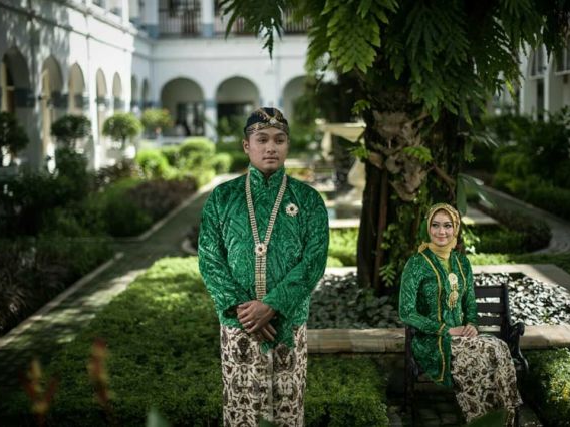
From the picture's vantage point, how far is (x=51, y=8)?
53.7 ft

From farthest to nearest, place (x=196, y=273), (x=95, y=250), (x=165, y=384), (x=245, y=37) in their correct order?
(x=245, y=37)
(x=95, y=250)
(x=196, y=273)
(x=165, y=384)

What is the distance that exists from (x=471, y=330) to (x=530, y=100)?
1711 centimetres

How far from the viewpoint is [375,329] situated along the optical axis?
5.29 metres

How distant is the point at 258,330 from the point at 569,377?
208 cm

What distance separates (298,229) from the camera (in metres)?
3.34

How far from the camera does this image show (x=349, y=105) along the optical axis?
53.1ft

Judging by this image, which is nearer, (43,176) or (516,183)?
(43,176)

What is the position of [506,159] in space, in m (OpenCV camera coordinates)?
(4.79, -1.16, 17.10)

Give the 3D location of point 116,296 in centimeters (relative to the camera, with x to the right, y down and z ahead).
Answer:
(-153, 76, 724)

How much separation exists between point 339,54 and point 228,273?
190cm

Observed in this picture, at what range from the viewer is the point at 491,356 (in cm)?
392

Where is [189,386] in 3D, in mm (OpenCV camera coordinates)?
(-552, 996, 4559)

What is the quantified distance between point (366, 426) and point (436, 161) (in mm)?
2411

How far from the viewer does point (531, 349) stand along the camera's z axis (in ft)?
16.5

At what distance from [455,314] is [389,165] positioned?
6.51 feet

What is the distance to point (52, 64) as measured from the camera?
17399mm

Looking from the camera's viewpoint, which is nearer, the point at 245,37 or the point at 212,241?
the point at 212,241

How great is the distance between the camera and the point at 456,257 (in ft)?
13.7

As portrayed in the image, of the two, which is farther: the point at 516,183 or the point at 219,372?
the point at 516,183

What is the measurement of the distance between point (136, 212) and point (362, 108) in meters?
7.39

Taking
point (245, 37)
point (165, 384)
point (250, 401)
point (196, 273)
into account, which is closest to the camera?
point (250, 401)

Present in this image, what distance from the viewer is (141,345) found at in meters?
5.61
